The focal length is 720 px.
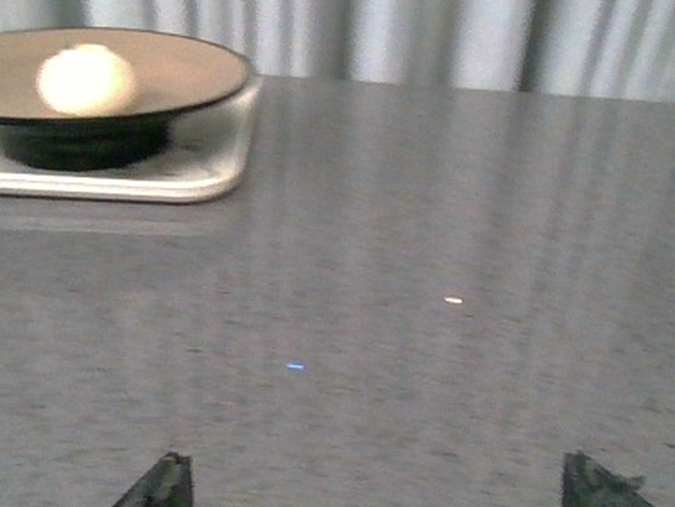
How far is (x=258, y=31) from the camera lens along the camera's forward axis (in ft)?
2.174

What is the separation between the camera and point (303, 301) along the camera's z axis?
32.3 centimetres

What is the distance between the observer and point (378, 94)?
655mm

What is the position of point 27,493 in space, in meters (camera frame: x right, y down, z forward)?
(-0.094, 0.073, 0.208)

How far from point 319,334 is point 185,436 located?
0.082 metres

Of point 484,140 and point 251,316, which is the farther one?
point 484,140

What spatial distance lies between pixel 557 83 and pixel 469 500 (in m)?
0.551

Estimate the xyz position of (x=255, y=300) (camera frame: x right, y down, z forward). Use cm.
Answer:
(-3.7, 2.1, 32.1)

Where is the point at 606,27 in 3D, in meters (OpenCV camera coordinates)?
(0.239, -0.200, 0.662)

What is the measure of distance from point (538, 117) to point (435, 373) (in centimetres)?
40.5

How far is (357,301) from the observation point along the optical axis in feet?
1.071

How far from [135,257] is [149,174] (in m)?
0.102

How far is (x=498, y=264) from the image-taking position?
0.371m

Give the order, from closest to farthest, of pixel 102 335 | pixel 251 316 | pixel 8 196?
pixel 102 335 < pixel 251 316 < pixel 8 196

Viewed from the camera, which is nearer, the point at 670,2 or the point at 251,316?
the point at 251,316

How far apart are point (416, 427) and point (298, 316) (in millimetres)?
83

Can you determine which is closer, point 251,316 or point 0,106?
point 251,316

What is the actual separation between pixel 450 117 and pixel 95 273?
0.362 metres

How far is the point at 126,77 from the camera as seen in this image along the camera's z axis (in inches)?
17.89

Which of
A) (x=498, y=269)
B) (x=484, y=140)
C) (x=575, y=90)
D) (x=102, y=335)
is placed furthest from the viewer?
(x=575, y=90)

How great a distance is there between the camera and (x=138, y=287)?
0.323m

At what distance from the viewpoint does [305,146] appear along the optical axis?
510 millimetres

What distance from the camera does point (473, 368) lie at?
0.287 metres
